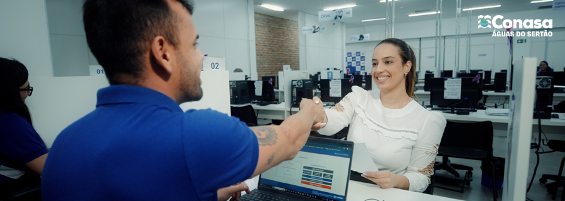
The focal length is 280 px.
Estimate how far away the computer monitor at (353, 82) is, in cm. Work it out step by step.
Edges: (343, 82), (362, 80)
Real size ≈ 43.5 cm
Size in the image = √((362 - 343)² + (82 - 80)²) = 19 px
Distance = focal length × real size / size in the image = 280 × 43.5 / 19 = 641.1 cm
